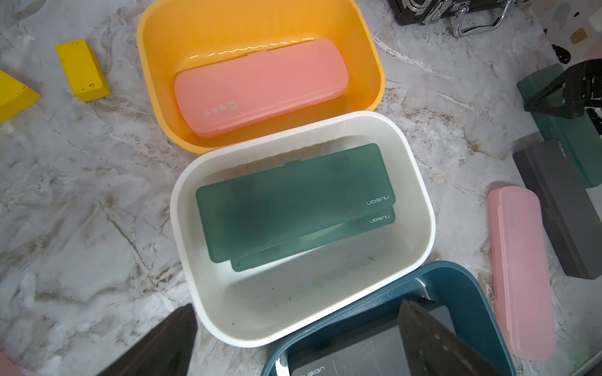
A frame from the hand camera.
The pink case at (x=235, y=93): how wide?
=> 3.2 in
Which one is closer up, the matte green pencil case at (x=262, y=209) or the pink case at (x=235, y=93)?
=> the matte green pencil case
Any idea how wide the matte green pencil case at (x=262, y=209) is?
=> 3.7 in
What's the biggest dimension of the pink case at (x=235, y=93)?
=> 8.4 in
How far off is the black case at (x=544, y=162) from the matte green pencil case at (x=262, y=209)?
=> 16.8 in
